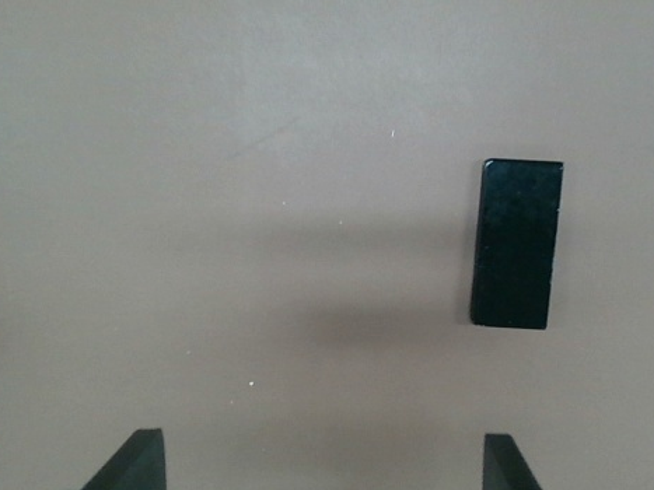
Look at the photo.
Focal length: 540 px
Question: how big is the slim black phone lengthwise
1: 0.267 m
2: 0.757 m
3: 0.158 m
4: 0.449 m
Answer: 3

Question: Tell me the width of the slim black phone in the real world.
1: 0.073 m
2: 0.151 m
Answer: 1

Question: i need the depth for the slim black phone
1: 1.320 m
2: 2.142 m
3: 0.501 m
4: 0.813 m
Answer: 3

